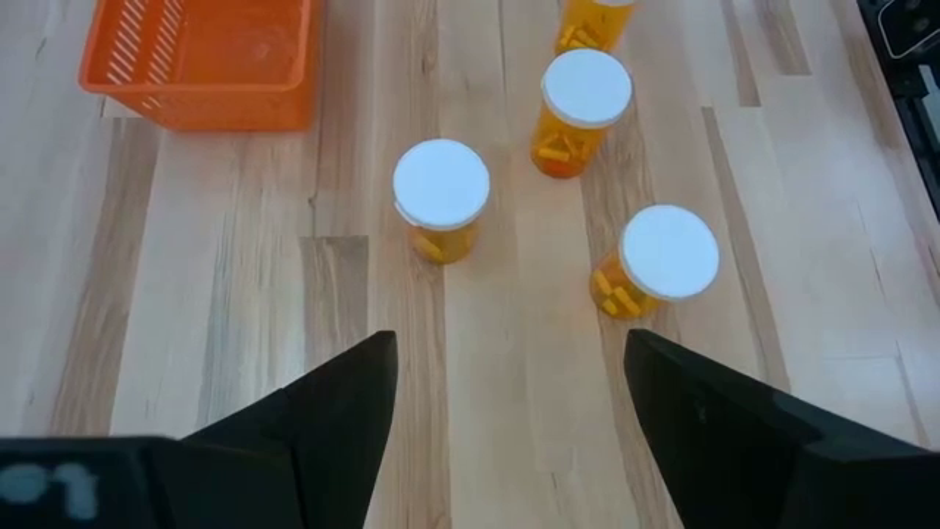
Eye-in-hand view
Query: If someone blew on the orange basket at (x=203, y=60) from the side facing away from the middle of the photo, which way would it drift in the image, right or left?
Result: right
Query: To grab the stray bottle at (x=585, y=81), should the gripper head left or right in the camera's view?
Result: right
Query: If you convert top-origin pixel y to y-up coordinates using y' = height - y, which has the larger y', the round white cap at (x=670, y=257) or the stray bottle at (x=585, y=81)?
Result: the stray bottle
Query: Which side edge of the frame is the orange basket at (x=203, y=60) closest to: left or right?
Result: left
